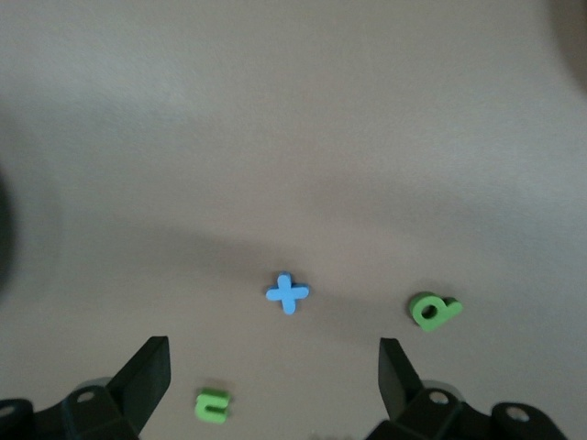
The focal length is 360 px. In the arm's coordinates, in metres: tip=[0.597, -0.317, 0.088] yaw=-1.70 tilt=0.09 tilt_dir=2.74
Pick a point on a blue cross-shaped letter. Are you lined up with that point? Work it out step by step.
Blue cross-shaped letter: at (286, 292)
Going straight down, the gripper lands at: (285, 289)
Error right in the image ~ 0.001 m
Error up in the image ~ -0.003 m
Image right, in the arm's axes = (cos(yaw), sin(yaw)) = (cos(-1.70), sin(-1.70)) = (-0.129, -0.992)
Image up, in the arm's axes = (-sin(yaw), cos(yaw)) = (0.992, -0.129)
Move = error right * image right + error up * image up = 0.001 * (-0.129, -0.992) + (-0.003) * (0.992, -0.129) = (-0.003, -0.001) m
New position = tip + move = (0.597, -0.317) + (-0.003, -0.001) = (0.594, -0.318) m
Distance to move = sqrt((-0.003)**2 + (-0.001)**2) = 0.003 m
Lined up (within 0.02 m)? 0.003 < 0.02, so yes
